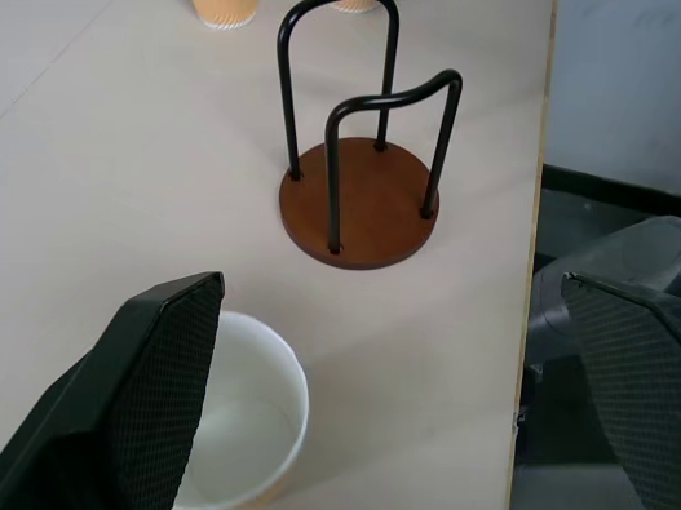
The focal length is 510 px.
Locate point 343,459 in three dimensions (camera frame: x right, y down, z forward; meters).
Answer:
(0.001, 0.105, 0.262)

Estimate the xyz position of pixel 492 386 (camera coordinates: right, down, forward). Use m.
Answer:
(0.085, 0.074, 0.284)

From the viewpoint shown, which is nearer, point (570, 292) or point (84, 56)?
point (570, 292)

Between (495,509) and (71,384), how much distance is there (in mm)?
247

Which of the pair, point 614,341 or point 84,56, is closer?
point 614,341

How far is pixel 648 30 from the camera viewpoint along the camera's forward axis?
80.2cm

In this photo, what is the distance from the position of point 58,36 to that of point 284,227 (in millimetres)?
290

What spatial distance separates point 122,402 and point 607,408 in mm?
79

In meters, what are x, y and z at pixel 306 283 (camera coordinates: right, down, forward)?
(-0.021, 0.017, 0.315)

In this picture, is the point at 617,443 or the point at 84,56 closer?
the point at 617,443

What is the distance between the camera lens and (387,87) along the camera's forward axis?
0.297 metres

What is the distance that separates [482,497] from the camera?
0.256m

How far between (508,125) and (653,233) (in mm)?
201

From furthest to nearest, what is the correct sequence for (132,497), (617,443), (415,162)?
(415,162), (617,443), (132,497)

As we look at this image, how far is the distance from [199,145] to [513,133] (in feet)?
0.761

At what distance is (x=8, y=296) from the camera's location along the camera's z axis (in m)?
0.310

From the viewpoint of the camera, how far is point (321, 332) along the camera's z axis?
29.9 centimetres

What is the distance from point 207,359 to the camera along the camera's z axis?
97mm

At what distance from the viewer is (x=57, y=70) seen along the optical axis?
41.4cm

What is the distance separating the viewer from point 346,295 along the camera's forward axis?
311 mm

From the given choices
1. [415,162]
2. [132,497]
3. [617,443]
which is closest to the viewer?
[132,497]

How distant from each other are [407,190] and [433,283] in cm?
6.6

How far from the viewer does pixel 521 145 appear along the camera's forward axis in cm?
37.3
